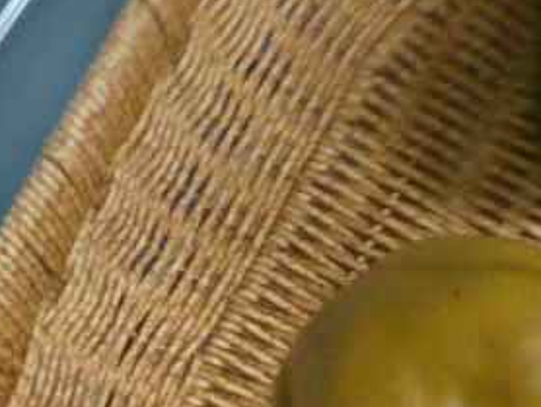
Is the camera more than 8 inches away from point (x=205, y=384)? Yes
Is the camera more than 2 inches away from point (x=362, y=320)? Yes
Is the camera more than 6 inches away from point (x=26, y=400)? Yes
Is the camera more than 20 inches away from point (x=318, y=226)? No
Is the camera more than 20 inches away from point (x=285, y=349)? No
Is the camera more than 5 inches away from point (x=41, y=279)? Yes
